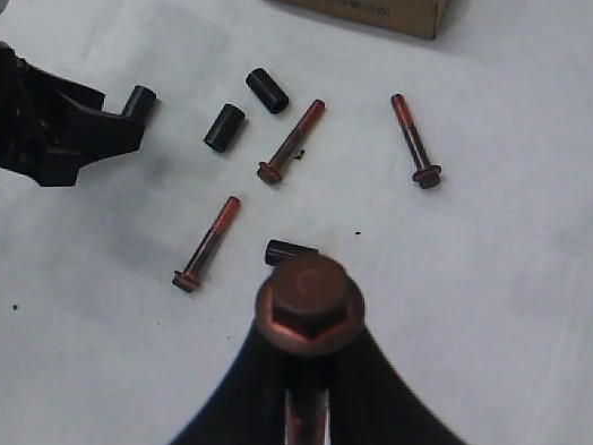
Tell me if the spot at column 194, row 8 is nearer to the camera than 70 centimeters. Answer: Yes
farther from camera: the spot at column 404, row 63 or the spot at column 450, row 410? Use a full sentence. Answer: In this photo, of the spot at column 404, row 63 and the spot at column 450, row 410, the more distant one is the spot at column 404, row 63.
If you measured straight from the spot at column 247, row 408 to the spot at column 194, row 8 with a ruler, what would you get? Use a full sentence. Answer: The spot at column 247, row 408 and the spot at column 194, row 8 sit about 44.8 centimeters from each other.
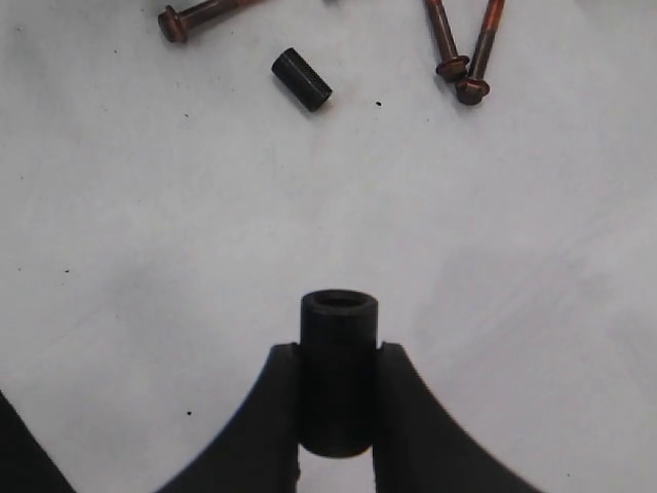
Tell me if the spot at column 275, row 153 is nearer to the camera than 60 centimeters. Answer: Yes
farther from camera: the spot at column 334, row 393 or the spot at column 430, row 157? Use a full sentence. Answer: In this photo, of the spot at column 334, row 393 and the spot at column 430, row 157, the more distant one is the spot at column 430, row 157.
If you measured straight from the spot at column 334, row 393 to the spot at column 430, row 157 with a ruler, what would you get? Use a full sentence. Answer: The spot at column 334, row 393 and the spot at column 430, row 157 sit about 23.5 centimeters from each other.
